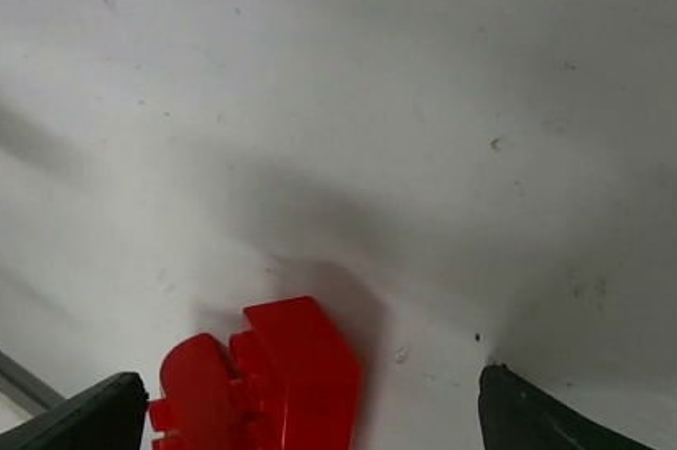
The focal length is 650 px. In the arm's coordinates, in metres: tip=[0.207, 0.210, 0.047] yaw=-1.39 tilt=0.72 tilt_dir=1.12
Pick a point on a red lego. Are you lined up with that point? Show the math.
Red lego: pixel (276, 383)
Going straight down, the gripper lands at: (310, 382)
Gap right in the picture ≈ -0.007 m
Gap up in the picture ≈ -0.001 m
Picture right, in the arm's axes = (cos(yaw), sin(yaw)) = (cos(-1.39), sin(-1.39)) = (0.180, -0.984)
Picture up, in the arm's axes = (-sin(yaw), cos(yaw)) = (0.984, 0.180)
Move = gap right × picture right + gap up × picture up = -0.007 × (0.180, -0.984) + (-0.001) × (0.984, 0.180) = (-0.002, 0.007) m
Goal = tip + move = (0.207, 0.210) + (-0.002, 0.007) = (0.205, 0.217) m
Length of the move = √((-0.002)² + 0.007²) = 0.007 m
Lined up (within 0.02 m)? 0.007 < 0.02, so yes
